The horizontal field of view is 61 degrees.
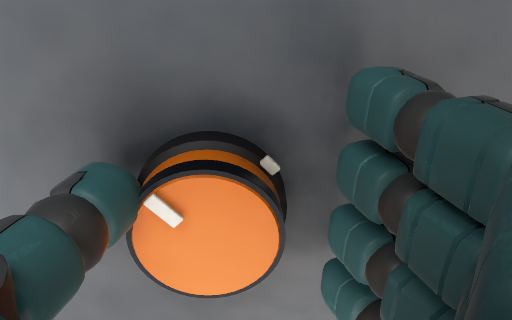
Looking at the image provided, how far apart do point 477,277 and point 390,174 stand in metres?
0.074

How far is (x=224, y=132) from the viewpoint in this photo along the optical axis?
0.604 feet

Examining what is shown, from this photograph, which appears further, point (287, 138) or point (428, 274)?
point (287, 138)

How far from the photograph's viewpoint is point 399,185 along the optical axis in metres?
0.139

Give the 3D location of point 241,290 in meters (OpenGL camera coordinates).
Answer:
(-0.006, -0.056, -0.185)

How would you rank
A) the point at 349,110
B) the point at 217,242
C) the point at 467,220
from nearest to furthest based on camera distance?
the point at 467,220
the point at 349,110
the point at 217,242

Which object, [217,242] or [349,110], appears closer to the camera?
[349,110]

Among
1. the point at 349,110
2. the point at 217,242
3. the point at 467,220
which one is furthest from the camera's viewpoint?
the point at 217,242

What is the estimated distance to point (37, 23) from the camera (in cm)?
16.2

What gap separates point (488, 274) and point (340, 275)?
126 millimetres

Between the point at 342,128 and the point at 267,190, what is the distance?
45 millimetres

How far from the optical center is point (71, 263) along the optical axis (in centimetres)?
12.8

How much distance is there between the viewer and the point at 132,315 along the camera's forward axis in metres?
0.232

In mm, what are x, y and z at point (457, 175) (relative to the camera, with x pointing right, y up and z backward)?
(50, -4, -109)

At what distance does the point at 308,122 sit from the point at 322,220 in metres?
0.051

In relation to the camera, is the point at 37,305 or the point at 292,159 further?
the point at 292,159

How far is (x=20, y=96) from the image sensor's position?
17.5 centimetres

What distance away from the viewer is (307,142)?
18.7cm

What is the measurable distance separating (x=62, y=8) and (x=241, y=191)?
94 millimetres

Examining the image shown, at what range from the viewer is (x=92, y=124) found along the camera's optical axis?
18.1 centimetres

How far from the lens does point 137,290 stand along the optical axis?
0.734ft

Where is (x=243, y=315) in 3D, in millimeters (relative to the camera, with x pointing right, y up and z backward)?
(-7, -84, -234)

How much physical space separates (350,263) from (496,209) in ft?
0.297
